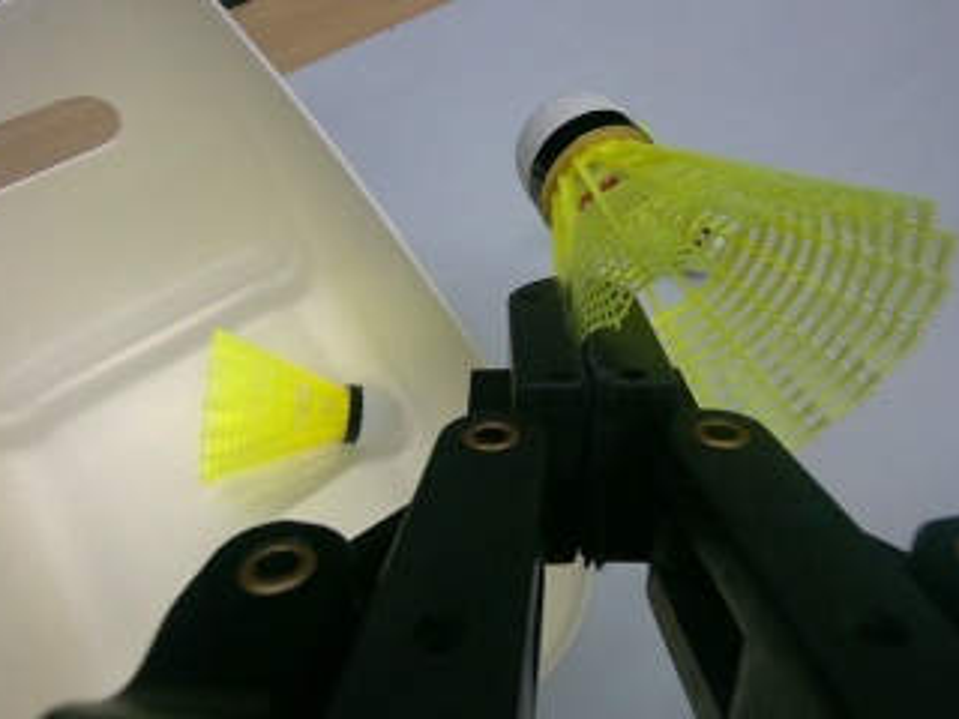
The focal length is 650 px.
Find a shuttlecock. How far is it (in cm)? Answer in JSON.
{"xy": [280, 411], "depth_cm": 26.8}
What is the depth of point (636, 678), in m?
0.268
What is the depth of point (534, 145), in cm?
12.2
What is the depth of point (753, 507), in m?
0.064
